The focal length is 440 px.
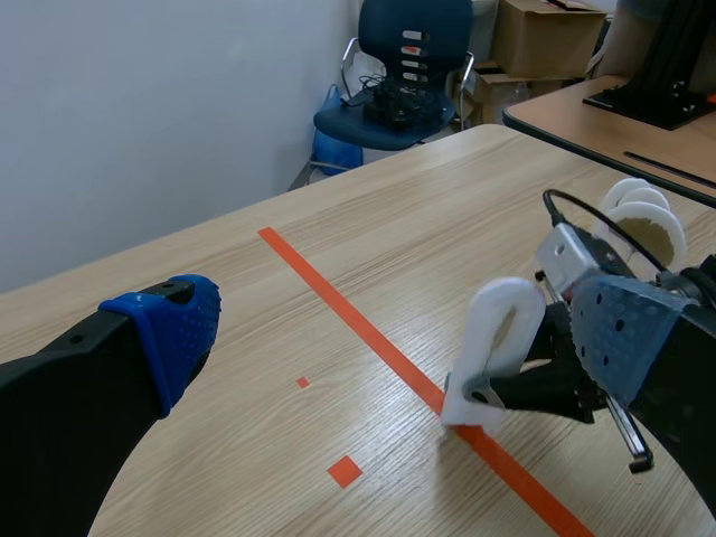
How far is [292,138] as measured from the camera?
6.063 feet

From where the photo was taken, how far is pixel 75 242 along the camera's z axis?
855 mm

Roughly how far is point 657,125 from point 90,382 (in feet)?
3.515

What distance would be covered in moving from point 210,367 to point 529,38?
246.0 centimetres

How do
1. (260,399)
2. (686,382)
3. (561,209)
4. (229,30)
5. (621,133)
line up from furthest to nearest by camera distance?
(229,30)
(621,133)
(561,209)
(260,399)
(686,382)

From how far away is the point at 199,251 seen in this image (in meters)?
0.539

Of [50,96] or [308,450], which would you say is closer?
[308,450]

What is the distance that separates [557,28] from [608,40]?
1.322 m

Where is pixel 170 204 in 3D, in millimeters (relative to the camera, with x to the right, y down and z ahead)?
(-492, -188, 1125)

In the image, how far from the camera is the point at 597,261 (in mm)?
243

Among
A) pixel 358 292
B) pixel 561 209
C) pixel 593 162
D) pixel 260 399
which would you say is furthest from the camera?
pixel 593 162

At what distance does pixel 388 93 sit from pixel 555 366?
5.446ft

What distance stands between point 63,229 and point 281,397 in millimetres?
688

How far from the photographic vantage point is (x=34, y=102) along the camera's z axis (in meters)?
0.722

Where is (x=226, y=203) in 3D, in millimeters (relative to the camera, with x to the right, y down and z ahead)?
(-433, -238, 1405)

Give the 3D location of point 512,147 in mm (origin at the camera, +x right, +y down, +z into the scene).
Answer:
(264, -228, 768)

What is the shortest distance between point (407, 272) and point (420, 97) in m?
1.444

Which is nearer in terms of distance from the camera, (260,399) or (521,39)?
(260,399)

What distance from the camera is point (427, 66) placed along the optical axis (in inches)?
69.10

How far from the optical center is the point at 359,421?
36.7cm

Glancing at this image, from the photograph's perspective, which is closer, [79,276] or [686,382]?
[686,382]

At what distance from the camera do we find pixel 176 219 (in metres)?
1.159

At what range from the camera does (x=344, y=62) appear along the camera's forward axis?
1.898 meters
